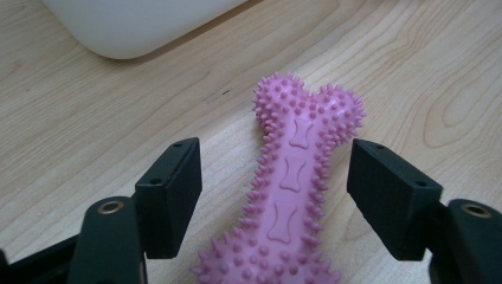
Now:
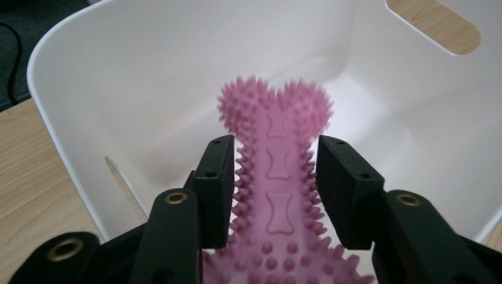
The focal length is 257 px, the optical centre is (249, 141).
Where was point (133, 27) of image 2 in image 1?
out of view
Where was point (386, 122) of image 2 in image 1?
out of view
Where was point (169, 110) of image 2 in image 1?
out of view
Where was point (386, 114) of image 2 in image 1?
out of view
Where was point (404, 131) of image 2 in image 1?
out of view
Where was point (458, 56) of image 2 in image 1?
out of view
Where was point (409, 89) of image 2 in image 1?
out of view
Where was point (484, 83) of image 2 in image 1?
out of view
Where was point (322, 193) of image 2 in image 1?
on the gripper
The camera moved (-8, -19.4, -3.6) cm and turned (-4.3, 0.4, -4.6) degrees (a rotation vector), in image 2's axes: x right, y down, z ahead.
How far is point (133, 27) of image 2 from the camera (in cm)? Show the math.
In image 1: out of view, so can't triangulate
Estimated depth ≈ 14.3 cm
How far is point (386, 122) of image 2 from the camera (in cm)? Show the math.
In image 1: out of view, so can't triangulate
Estimated depth ≈ 27.1 cm
